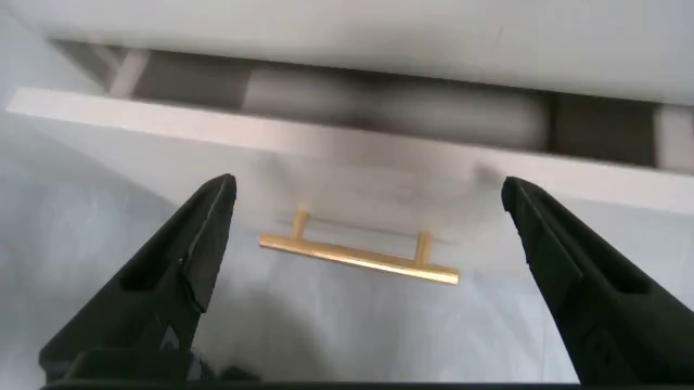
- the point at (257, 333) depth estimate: 63.2 cm
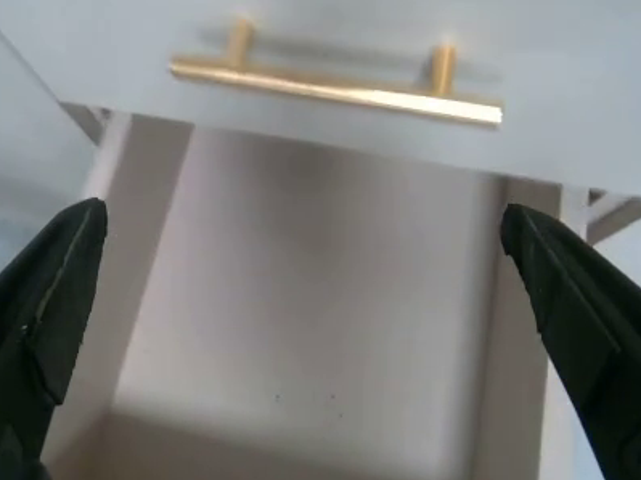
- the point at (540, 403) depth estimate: 33.0 cm
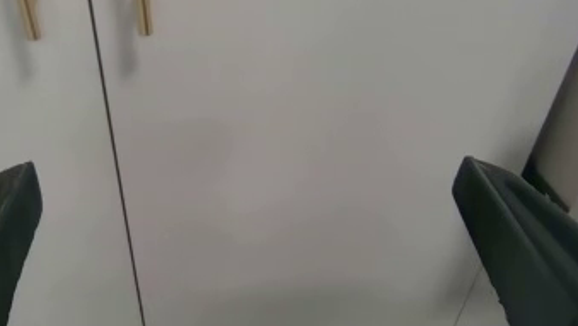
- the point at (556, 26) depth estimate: 44.3 cm
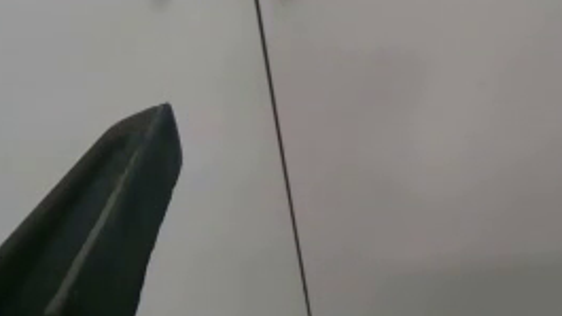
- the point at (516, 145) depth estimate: 46.1 cm
